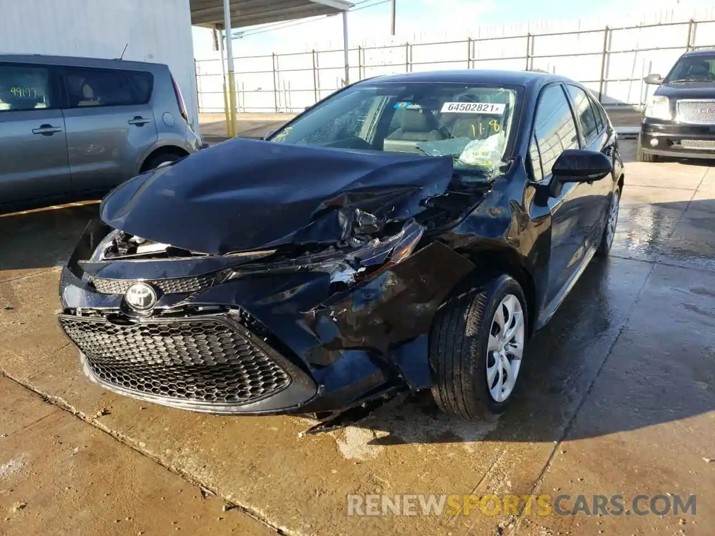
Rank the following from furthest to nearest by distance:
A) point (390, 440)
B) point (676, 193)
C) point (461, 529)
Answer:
point (676, 193) > point (390, 440) > point (461, 529)

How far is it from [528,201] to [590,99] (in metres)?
2.33

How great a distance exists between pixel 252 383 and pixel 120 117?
5.17 metres

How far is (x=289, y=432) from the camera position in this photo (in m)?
2.72

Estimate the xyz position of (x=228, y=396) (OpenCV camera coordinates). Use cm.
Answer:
(-49, 49, 224)

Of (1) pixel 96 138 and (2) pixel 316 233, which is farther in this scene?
(1) pixel 96 138

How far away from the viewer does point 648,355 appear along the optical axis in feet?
11.1

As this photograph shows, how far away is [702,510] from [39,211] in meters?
7.47

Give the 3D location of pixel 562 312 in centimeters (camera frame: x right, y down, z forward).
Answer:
(140, 31, 400)

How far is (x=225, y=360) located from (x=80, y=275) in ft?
2.92

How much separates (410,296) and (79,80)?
5.49 meters

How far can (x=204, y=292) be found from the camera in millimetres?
2100

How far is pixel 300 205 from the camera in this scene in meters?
2.37

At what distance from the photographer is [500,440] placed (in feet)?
8.62

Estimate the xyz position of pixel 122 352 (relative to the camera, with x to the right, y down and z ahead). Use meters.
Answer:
(-0.93, 0.34, 2.32)

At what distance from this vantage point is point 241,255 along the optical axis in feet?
7.16

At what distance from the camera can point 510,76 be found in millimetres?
3500

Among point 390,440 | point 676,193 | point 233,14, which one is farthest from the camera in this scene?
point 233,14

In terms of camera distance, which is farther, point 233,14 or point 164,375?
point 233,14

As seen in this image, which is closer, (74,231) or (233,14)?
(74,231)

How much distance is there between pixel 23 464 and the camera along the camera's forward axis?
8.32 ft

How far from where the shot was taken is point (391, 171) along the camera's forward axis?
8.54ft

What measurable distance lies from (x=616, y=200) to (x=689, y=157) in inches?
224
